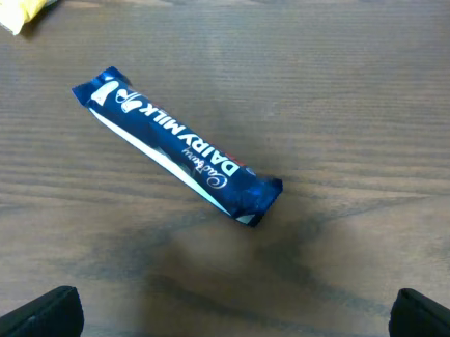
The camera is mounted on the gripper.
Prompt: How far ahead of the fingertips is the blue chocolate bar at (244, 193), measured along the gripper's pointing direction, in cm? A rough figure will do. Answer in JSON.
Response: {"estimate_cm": 10}

